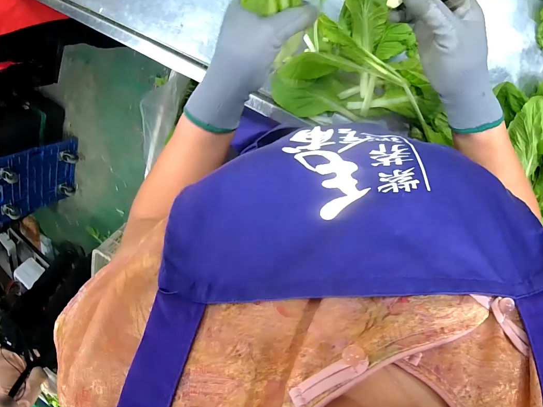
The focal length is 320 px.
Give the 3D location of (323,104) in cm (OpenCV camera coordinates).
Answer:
(7.1, -13.8, 42.6)

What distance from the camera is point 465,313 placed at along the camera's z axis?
14.3 centimetres

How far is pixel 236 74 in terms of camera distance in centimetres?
27.3

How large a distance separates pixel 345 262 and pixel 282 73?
32.9cm

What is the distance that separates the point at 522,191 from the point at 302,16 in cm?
29.8

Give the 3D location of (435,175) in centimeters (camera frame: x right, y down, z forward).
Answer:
(11.7, -1.8, 20.9)

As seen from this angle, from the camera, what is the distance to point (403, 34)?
0.35 meters

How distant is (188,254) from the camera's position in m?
0.19

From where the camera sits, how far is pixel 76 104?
59.66 inches

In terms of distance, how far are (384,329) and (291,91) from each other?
0.36m

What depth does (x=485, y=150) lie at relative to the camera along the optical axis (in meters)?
0.26

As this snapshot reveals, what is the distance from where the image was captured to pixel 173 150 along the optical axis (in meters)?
0.33

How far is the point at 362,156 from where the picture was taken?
0.789 ft

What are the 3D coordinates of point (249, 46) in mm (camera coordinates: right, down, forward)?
(-24, -139, 263)

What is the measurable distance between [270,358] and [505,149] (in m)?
0.29

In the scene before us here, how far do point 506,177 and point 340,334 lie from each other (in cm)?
25.4

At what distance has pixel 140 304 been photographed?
177 mm

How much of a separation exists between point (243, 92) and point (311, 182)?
13.0 centimetres
